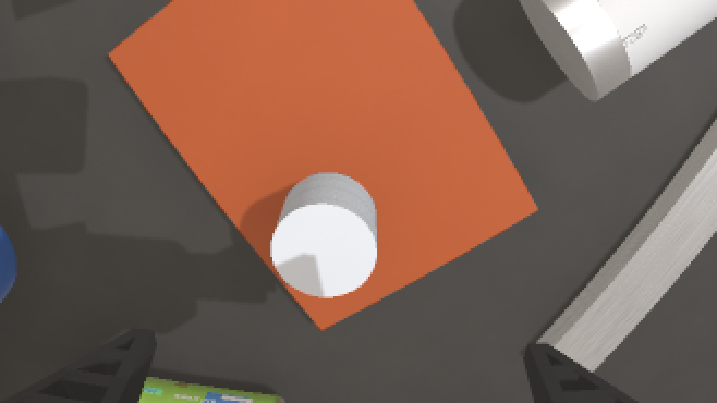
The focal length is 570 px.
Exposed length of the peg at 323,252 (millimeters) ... 32 mm
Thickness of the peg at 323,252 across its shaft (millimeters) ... 40 mm
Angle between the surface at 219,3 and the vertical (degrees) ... 90°
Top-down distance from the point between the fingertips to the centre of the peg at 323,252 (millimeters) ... 31 mm
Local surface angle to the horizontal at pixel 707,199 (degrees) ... 0°
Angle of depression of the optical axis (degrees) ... 67°
